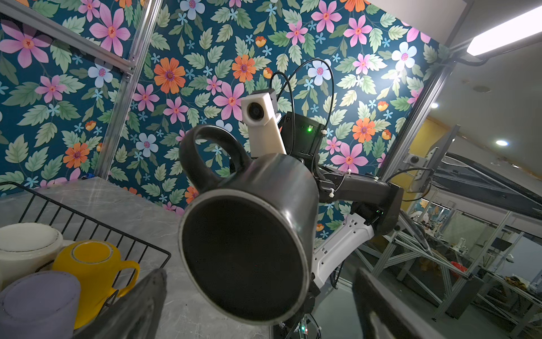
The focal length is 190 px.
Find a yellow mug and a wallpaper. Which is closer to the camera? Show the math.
Yellow mug: pixel (89, 259), depth ≈ 28.3 cm
Wallpaper: pixel (57, 101), depth ≈ 51.4 cm
Depths: 28.3 < 51.4
Answer: yellow mug
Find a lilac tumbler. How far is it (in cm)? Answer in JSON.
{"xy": [40, 299], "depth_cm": 19.1}
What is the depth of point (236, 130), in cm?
73.8
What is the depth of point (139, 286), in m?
0.080
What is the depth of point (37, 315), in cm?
18.0
